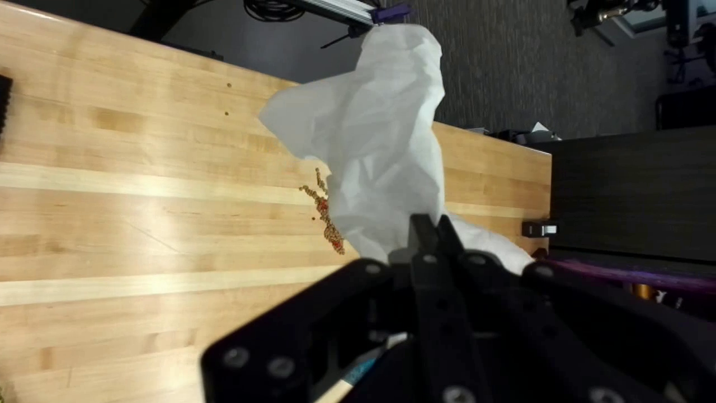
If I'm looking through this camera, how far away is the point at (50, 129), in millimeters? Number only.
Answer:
474
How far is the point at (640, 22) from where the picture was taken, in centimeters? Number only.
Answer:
528.1
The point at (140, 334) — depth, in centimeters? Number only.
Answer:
54.3
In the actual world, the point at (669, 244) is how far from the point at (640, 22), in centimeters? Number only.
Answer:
543.8
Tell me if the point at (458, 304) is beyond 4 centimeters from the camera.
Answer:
Yes.
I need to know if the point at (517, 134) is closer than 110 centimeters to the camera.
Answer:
No.
